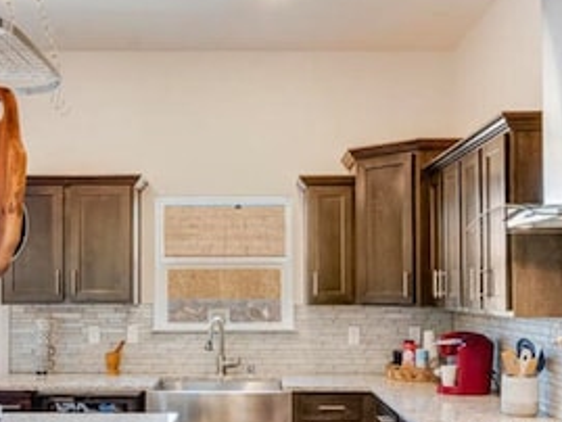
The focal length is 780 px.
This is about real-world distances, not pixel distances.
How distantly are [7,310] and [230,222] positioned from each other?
159 cm

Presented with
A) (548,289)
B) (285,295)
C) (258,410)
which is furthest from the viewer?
(285,295)

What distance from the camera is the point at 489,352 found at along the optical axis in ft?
13.8

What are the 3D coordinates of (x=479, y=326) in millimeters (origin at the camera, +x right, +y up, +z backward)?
(1174, -697, -4678)

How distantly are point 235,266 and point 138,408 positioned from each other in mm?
1231

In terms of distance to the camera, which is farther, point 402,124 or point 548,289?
point 402,124

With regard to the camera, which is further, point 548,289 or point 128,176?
point 128,176

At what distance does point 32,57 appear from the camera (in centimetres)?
223

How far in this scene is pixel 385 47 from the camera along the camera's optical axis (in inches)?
205

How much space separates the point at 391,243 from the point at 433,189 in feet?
1.31

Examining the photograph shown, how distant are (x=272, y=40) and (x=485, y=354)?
2324mm

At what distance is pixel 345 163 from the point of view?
5031 mm

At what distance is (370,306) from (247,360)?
2.90 feet

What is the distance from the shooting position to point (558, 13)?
9.05 ft

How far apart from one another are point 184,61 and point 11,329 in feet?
6.89

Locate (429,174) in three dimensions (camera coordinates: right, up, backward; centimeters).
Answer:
(83, 19, -454)

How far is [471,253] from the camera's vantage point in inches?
148

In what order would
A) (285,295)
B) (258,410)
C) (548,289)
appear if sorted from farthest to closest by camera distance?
(285,295) → (258,410) → (548,289)

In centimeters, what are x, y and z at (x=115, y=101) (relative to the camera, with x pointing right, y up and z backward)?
(-109, 71, -521)

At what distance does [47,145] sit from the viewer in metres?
5.15

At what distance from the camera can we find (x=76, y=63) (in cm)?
523

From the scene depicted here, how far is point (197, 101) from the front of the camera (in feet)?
17.2
